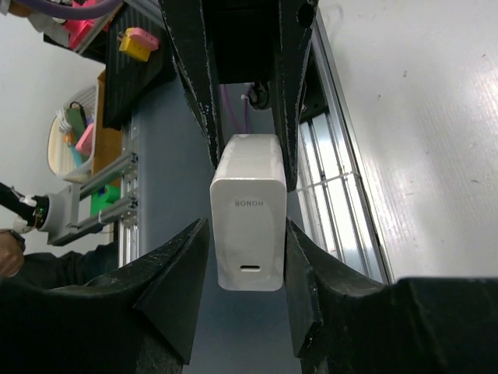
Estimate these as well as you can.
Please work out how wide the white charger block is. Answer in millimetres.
About 28 mm

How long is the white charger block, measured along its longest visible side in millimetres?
About 72 mm

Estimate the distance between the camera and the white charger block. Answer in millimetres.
About 114 mm

